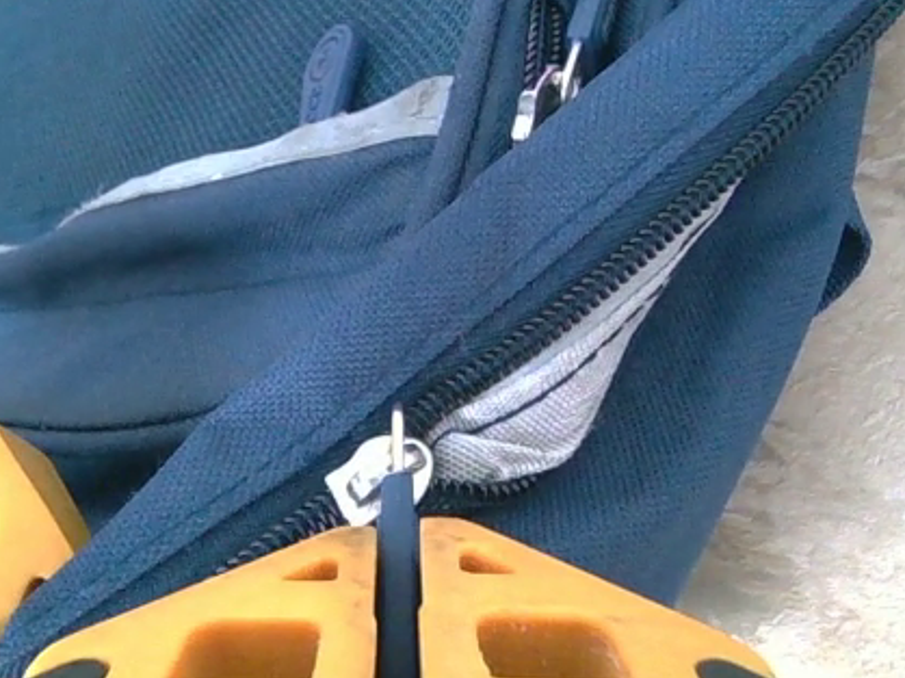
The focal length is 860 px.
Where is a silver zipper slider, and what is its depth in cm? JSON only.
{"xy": [386, 455], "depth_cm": 10.1}
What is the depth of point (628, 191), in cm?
10.1
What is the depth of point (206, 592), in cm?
7.5
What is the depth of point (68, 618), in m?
0.098
